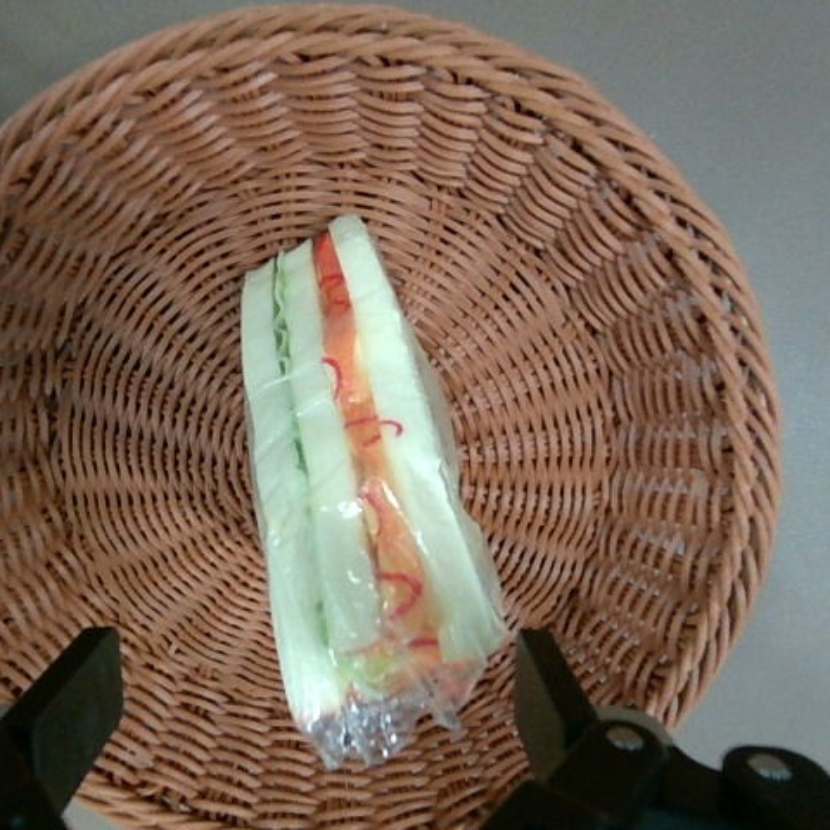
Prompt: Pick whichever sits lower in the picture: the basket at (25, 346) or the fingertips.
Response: The fingertips.

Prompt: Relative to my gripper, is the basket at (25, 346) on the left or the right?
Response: Left.

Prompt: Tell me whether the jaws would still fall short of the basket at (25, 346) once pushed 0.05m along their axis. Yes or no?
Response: Yes.

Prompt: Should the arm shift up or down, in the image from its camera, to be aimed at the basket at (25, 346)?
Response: Up.

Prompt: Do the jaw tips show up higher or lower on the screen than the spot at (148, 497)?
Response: Lower.

